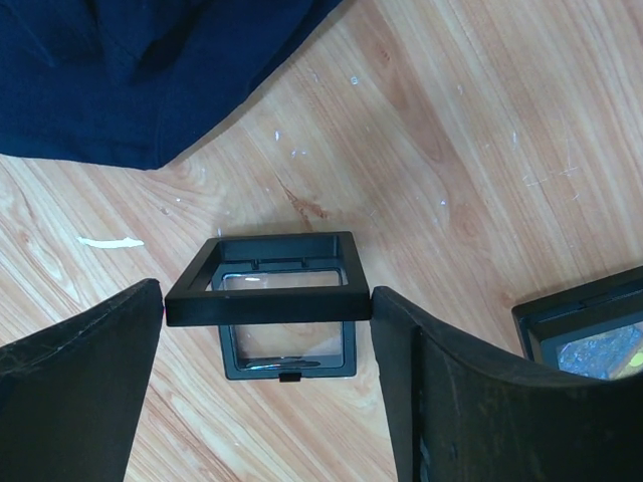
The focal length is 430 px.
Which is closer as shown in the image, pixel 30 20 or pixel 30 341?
pixel 30 341

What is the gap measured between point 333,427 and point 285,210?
136mm

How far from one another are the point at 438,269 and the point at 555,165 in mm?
69

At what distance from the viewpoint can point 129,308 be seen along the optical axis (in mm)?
114

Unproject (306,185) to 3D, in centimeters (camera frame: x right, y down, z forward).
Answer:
(-0.7, -2.6, 20.0)

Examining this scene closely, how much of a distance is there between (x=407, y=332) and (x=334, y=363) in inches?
5.24

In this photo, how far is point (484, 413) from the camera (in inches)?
2.60

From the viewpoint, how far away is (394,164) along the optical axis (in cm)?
19.8

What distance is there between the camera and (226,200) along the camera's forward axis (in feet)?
0.66

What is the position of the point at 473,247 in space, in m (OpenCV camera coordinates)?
(0.072, 0.003, 0.214)

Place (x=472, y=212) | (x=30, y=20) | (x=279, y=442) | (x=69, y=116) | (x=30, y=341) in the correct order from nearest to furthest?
(x=30, y=341), (x=30, y=20), (x=69, y=116), (x=472, y=212), (x=279, y=442)

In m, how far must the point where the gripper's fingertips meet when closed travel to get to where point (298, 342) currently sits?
0.09

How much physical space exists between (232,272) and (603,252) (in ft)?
0.58

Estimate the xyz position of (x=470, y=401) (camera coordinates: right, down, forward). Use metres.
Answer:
(0.023, 0.025, 0.071)

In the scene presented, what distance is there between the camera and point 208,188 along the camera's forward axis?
0.20 metres

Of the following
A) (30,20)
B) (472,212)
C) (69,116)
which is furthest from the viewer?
(472,212)

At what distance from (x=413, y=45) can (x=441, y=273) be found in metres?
0.11

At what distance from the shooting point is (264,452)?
0.26 metres

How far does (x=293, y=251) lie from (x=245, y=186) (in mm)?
38

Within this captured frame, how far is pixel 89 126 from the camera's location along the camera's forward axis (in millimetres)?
179

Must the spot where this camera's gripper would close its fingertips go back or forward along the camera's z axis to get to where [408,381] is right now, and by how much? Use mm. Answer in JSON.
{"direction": "back", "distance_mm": 44}

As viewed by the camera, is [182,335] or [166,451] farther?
[166,451]

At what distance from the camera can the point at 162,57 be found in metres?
0.17

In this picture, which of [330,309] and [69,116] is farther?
[69,116]

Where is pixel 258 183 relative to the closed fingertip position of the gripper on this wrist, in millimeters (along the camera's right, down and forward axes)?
(-9, -44, 50)

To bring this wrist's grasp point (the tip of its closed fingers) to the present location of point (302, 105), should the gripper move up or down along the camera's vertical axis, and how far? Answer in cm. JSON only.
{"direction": "up", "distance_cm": 7.6}

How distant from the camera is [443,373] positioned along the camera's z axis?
8.2cm
